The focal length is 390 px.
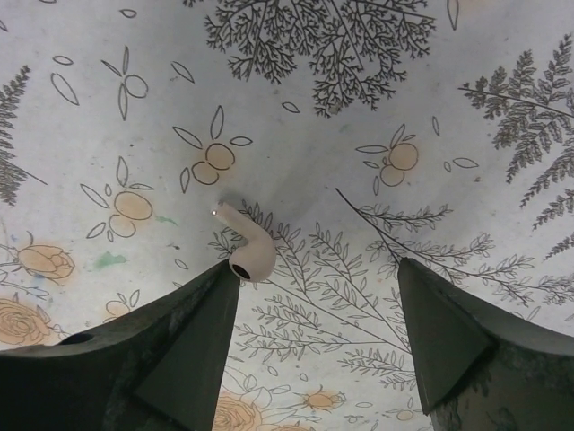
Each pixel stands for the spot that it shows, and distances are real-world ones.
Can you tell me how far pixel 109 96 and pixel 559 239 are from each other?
0.17 m

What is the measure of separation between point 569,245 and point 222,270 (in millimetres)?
135

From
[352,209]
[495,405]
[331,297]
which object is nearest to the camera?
[495,405]

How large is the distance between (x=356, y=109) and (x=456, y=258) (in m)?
0.07

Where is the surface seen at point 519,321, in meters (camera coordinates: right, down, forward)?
(0.052, 0.024, 0.081)

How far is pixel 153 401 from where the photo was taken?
0.254 ft

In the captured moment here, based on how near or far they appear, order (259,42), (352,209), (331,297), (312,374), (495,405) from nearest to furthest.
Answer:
1. (495,405)
2. (259,42)
3. (352,209)
4. (331,297)
5. (312,374)

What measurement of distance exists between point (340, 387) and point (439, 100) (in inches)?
5.64

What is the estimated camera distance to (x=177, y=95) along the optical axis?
0.393 ft

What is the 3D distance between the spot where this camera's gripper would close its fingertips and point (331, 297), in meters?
0.02

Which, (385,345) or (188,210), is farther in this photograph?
(385,345)

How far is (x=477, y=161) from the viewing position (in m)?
0.13

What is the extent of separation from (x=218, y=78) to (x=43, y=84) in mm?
51

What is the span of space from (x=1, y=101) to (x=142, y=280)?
7.4cm

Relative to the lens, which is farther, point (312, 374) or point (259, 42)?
point (312, 374)

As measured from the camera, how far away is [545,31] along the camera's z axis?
10.7 centimetres

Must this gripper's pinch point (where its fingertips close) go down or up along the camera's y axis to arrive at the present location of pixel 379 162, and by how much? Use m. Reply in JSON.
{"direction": "up", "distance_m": 0.038}

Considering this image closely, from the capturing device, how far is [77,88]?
0.12 m

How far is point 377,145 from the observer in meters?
0.13

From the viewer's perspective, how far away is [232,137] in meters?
0.13

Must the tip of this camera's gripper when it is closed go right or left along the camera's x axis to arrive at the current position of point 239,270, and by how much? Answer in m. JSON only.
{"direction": "left", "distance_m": 0.029}

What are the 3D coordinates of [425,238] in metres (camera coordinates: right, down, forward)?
(0.053, 0.009, 0.144)

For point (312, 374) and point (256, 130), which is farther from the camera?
point (312, 374)

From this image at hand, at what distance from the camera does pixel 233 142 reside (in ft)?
0.42

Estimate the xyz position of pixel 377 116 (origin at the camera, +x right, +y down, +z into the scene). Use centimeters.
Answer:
(2.9, -3.1, 12.1)

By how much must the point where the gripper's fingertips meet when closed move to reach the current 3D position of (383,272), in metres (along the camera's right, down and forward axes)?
(0.027, 0.003, 0.004)

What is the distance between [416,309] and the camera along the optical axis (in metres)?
0.12
